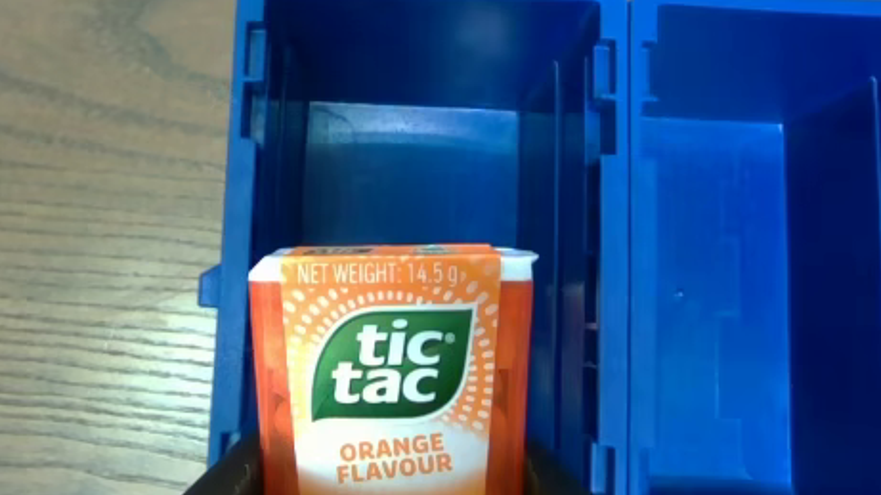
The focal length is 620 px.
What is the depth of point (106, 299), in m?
0.226
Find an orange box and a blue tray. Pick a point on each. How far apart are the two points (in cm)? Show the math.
Orange box: pixel (390, 325), depth ≈ 7.9 cm
Blue tray: pixel (744, 186), depth ≈ 23.0 cm
Offset in the image plane ≈ 13.9 cm
Depth offset = 23.0 - 7.9 = 15.1 cm
Straight-line distance = √(offset in the image plane² + depth offset²) = √(13.9² + 15.1²) = 20.5 cm
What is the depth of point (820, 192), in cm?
21.2
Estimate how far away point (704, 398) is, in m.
0.222
